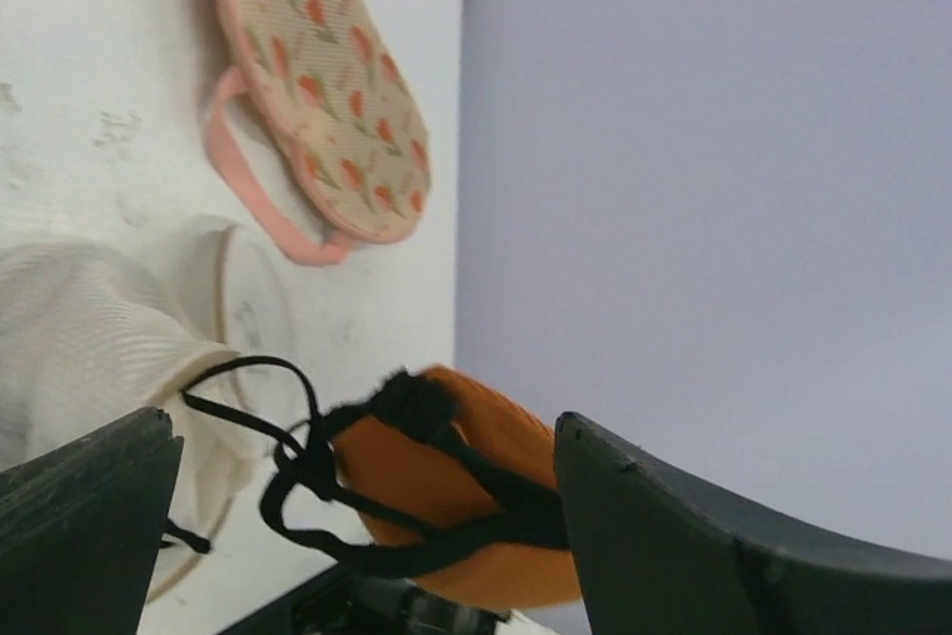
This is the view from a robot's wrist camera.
**In the image, should the bag @ (315, 70) move up or down to reach the pink strap @ (310, 255)?**
Down.

**On which side of the gripper does the bag @ (315, 70) appear in the picture, right or left?**
Left.

